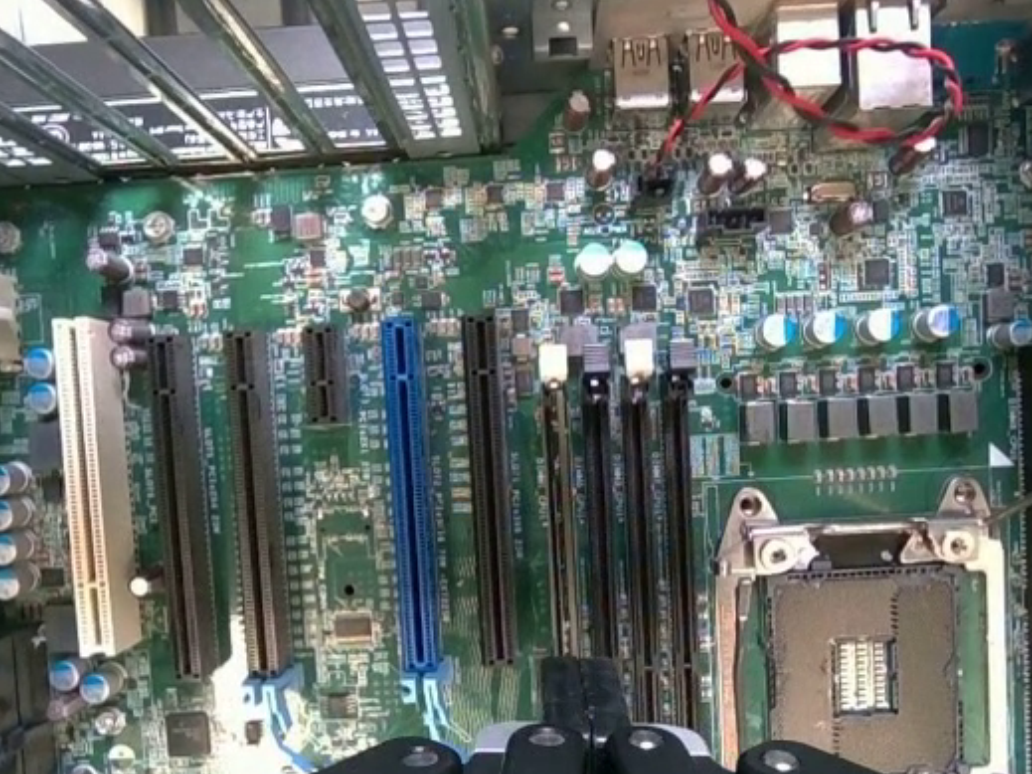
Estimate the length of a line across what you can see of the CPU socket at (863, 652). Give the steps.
True size ≈ 7.8 cm
Edges: (715, 659), (1007, 646)
Apparent size = sqrt((1007 - 715)^2 + (659 - 646)^2) = 292 px
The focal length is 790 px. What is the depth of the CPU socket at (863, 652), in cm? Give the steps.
Depth = focal length * true size / apparent size = 790 * 7.8 / 292 = 21.1 cm
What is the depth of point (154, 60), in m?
0.147
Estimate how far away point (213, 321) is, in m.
0.209
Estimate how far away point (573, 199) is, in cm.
20.4
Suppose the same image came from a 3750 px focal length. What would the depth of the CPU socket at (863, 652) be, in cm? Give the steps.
Depth = focal length * true size / apparent size = 3750 * 7.8 / 292 = 100.2 cm
